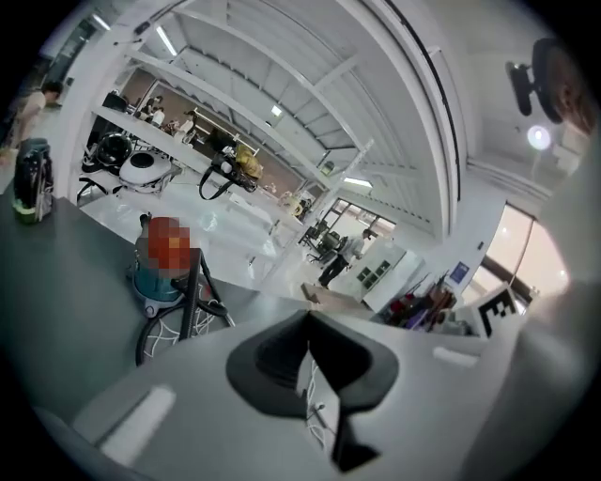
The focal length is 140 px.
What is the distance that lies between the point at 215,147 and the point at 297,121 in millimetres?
4260

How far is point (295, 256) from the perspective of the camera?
3.76 meters

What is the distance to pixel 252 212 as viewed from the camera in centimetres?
160.3

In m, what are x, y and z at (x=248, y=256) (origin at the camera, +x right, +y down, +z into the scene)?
(-0.722, 0.207, 1.784)

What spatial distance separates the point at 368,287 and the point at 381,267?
61.1 cm

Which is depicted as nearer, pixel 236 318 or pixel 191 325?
pixel 191 325

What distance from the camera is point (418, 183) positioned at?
219.5 cm

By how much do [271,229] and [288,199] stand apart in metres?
0.55

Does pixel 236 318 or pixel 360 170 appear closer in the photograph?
pixel 236 318

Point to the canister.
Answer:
(159, 273)

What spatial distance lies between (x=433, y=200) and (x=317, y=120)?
2.47 m

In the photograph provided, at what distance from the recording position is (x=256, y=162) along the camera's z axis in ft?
2.92

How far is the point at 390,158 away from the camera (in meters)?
2.22

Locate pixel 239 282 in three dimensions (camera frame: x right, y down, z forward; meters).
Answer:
(-0.644, 0.428, 1.337)

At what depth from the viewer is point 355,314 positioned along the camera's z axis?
7.081 feet

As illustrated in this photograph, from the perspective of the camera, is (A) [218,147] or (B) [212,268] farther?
(A) [218,147]

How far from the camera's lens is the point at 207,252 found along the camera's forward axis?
1352 millimetres

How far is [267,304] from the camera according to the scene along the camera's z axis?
1.17m
